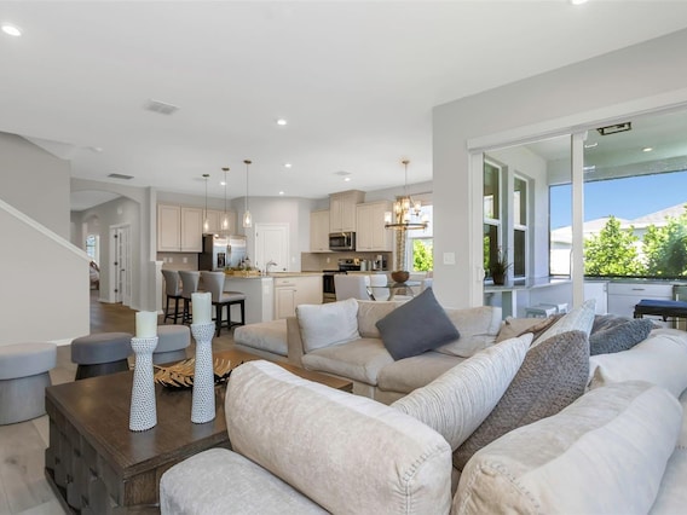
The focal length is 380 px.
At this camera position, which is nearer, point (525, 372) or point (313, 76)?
point (525, 372)

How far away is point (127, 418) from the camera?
5.00ft

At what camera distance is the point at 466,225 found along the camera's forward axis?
368 cm

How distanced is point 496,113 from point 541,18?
106 centimetres

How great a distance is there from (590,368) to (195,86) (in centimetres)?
364

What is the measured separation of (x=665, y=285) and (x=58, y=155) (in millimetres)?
7388

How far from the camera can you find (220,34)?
2635mm

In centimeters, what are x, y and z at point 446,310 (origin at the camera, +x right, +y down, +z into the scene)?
(81, 41, 295)

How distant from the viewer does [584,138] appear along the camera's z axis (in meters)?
3.14

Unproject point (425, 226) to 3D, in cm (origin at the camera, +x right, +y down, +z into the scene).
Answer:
(132, -50, 609)

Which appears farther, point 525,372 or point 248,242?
point 248,242

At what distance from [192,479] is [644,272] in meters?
3.57

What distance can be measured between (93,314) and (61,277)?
297cm

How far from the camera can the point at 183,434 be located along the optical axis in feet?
4.55

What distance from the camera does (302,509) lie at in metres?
0.74

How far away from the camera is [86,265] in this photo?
5.27m

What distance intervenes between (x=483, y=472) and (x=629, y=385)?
610 mm

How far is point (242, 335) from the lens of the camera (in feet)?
11.8

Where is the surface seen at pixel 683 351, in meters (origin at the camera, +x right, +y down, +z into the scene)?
(1.37, 0.38, 1.50)

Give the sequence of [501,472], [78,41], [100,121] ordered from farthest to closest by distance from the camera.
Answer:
[100,121]
[78,41]
[501,472]

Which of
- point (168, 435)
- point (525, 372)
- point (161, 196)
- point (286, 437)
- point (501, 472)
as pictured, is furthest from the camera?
point (161, 196)

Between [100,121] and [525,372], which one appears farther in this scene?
[100,121]

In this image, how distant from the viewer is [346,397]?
0.82 m
